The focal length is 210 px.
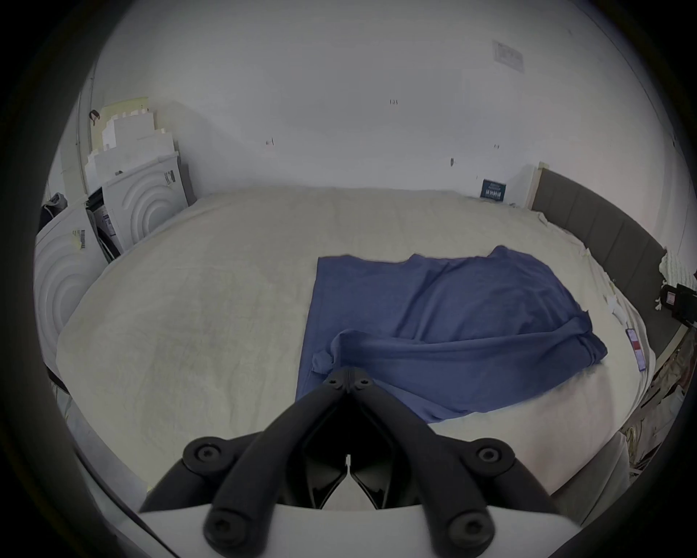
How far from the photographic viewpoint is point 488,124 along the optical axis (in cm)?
72.3

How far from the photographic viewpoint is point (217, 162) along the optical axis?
37.23 inches

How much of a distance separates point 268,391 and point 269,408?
0.023 meters

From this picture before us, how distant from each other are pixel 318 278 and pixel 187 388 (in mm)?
296

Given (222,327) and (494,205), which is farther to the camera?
(494,205)

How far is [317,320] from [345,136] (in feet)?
3.161

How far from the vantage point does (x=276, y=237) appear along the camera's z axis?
52.1 centimetres

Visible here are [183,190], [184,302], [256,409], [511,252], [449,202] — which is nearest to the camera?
[256,409]

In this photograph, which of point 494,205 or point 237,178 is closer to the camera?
point 494,205

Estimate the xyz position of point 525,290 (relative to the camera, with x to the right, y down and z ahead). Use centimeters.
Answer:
(39.9, 2.4, 35.4)

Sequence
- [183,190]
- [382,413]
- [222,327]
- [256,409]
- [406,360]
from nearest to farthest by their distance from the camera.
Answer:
[382,413] → [256,409] → [406,360] → [222,327] → [183,190]

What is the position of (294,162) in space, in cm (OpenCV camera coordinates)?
(-29.1, -62.6, 96.6)

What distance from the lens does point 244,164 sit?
964 mm

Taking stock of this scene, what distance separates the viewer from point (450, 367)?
0.805 ft

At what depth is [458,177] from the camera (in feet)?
3.121

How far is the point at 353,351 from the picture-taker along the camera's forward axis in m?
0.261

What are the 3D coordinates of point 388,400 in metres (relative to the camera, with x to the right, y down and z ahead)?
(0.016, 0.050, 0.075)

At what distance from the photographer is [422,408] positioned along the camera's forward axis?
0.203m

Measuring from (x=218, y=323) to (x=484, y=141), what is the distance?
135.9 centimetres

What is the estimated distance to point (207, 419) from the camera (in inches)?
7.15

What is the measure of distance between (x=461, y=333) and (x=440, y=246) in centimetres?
26.9

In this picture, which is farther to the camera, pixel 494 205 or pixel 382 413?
pixel 494 205

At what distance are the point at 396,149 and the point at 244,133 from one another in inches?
32.77
